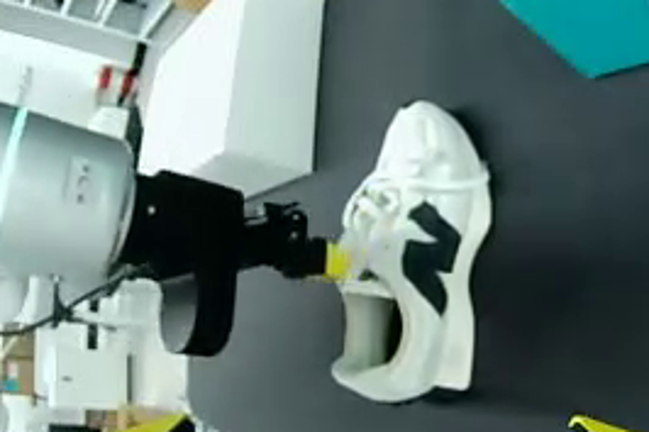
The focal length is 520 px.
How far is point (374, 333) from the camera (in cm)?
48.1
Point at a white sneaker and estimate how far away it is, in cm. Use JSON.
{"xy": [415, 223], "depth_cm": 45.4}
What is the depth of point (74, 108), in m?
4.214
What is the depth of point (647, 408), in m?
0.343
